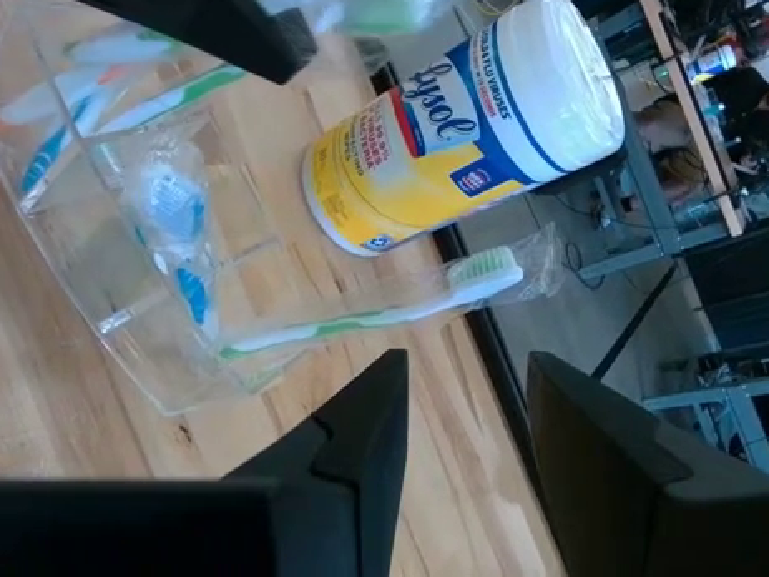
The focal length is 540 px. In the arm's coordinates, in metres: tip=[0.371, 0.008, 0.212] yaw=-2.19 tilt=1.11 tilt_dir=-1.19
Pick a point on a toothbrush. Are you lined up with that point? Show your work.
Toothbrush: pixel (489, 271)
Where the gripper would land if it went straight down: (70, 479)
Error right in the image ≈ 0.064 m
Error up in the image ≈ 0.062 m
Image right, in the arm's axes = (cos(yaw), sin(yaw)) = (cos(-2.19), sin(-2.19)) = (-0.580, -0.814)
Image up, in the arm's axes = (-sin(yaw), cos(yaw)) = (0.814, -0.580)
Move = error right × image right + error up × image up = 0.064 × (-0.580, -0.814) + 0.062 × (0.814, -0.580) = (0.013, -0.088) m
Goal = tip + move = (0.371, 0.008) + (0.013, -0.088) = (0.384, -0.080) m
Distance to move = √(0.013² + (-0.088)²) = 0.089 m
Lined up (within 0.02 m)? 0.089 ≥ 0.02, so no
